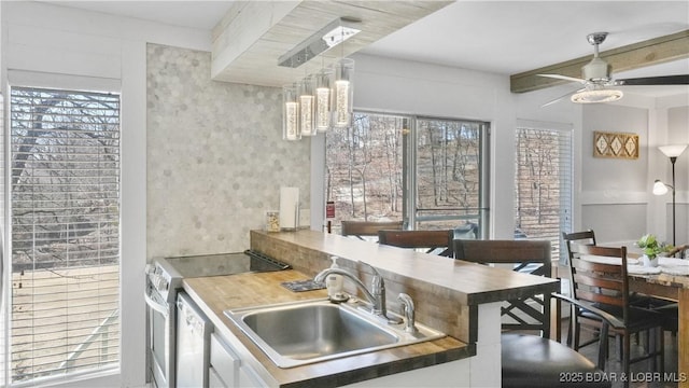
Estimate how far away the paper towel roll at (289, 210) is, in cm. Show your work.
Edges: (290, 186), (288, 229)
Actual size: about 30.9 cm
Size in pixels = sqrt((290 - 288)^2 + (229 - 186)^2) = 43 px
Focal length: about 450 px
Depth = focal length * actual size / size in pixels = 450 * 30.9 / 43 = 323.4 cm
